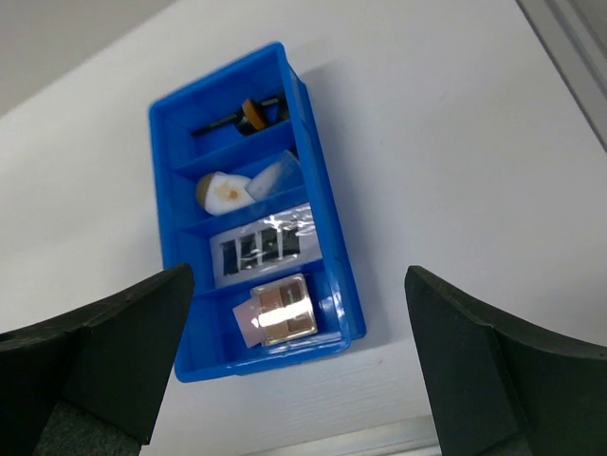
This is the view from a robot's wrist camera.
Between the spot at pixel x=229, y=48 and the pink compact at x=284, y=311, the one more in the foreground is the pink compact at x=284, y=311.
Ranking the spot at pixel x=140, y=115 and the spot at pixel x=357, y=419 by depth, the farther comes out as the spot at pixel x=140, y=115.
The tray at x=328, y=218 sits 0.387 m from the camera.
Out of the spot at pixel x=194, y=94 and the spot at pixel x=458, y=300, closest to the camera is the spot at pixel x=458, y=300.
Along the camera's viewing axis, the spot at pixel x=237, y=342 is 0.455 m out.
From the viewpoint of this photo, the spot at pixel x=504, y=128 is 0.398 m away.
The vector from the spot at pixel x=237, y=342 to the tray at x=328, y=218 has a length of 0.197 m.
